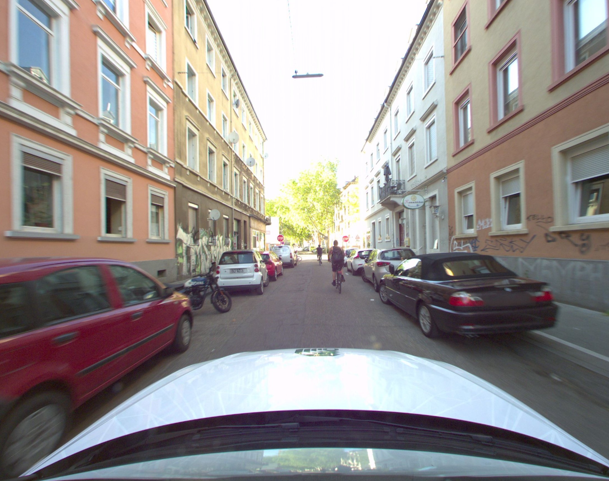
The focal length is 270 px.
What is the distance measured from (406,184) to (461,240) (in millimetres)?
7118

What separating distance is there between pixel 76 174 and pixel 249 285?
5466mm

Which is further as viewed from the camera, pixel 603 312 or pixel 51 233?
pixel 51 233

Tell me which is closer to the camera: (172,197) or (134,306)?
(134,306)

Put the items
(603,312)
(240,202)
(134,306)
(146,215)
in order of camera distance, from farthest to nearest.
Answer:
(240,202) > (146,215) > (603,312) > (134,306)

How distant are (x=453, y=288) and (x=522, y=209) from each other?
533 centimetres

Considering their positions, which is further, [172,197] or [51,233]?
[172,197]

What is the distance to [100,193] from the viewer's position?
7.97 meters

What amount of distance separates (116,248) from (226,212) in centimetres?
1046

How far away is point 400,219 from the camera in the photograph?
16436 millimetres

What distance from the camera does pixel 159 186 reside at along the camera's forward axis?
10.9 meters

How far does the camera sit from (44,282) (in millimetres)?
2153

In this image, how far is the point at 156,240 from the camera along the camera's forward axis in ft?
34.5

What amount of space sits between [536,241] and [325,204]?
55.1 meters

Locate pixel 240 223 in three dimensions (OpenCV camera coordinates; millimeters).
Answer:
(-5232, -1389, 22530)

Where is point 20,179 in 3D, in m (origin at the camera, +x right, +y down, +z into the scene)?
(-5.92, -1.25, 5.87)

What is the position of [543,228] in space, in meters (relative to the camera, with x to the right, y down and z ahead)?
(5.98, -0.29, 6.52)

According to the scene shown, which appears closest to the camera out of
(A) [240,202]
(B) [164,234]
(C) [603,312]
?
(C) [603,312]

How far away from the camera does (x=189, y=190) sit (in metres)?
13.6

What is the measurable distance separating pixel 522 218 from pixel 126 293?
9117 mm

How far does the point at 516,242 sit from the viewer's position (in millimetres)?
7443

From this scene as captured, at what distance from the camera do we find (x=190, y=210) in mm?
13979

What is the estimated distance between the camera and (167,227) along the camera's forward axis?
11.4 metres
